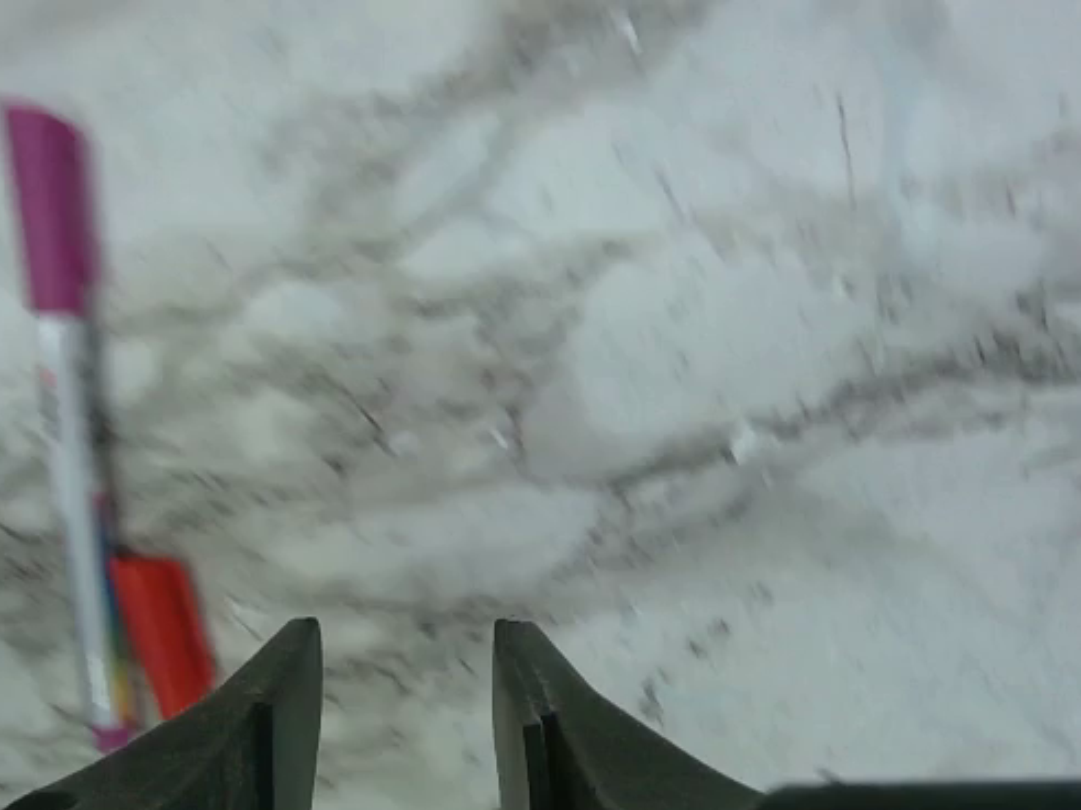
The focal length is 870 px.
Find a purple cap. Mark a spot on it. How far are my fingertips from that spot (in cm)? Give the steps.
Where the fingertips would meet: at (408, 637), depth ≈ 14.9 cm
Purple cap: at (45, 143), depth ≈ 17.1 cm
Ahead = object depth - fingertip depth = 17.1 - 14.9 = 2.2 cm
Right of the fingertips ≈ -7.4 cm
Down from the fingertips ≈ -9.6 cm
Total distance = √(ahead² + right² + down²) = √(2.2² + (-7.4)² + (-9.6)²) = 12.3 cm
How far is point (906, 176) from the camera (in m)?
0.183
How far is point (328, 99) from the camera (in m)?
0.179
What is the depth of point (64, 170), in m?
0.174
